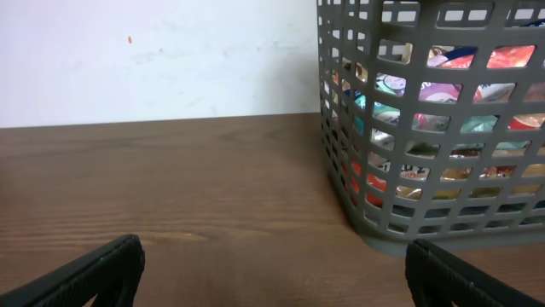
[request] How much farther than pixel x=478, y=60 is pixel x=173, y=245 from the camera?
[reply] 15.1 cm
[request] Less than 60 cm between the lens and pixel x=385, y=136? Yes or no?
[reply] yes
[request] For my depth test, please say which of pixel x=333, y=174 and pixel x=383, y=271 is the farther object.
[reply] pixel x=333, y=174
